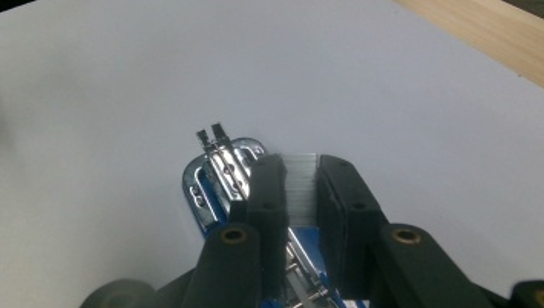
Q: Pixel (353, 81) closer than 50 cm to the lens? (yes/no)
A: Yes
